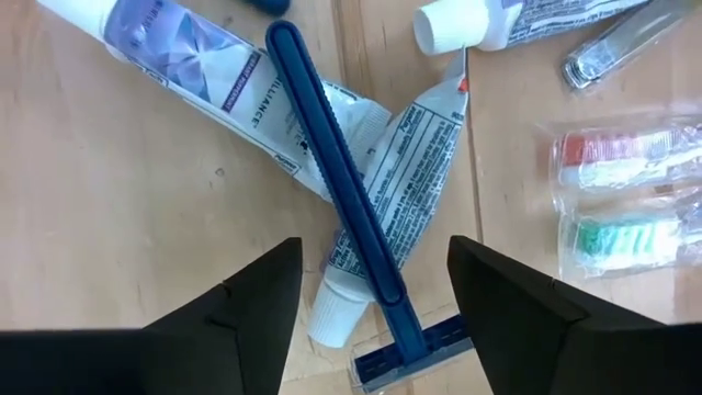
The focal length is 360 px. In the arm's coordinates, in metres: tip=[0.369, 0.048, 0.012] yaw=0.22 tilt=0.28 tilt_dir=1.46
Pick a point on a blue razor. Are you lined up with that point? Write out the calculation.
Blue razor: pixel (341, 188)
Where the gripper would land: (382, 258)
Error right in the picture ~ -0.014 m
Error up in the picture ~ 0.021 m
Picture right, in the arm's axes = (cos(yaw), sin(yaw)) = (cos(0.22), sin(0.22)) = (0.976, 0.218)
Picture up, in the arm's axes = (-sin(yaw), cos(yaw)) = (-0.218, 0.976)
Move = error right * picture right + error up * picture up = -0.014 * (0.976, 0.218) + 0.021 * (-0.218, 0.976) = (-0.018, 0.017) m
New position = tip + move = (0.369, 0.048) + (-0.018, 0.017) = (0.351, 0.065) m
Distance to move = sqrt((-0.018)**2 + 0.017**2) = 0.025 m
Lined up (within 0.02 m)? 0.025 >= 0.02, so no
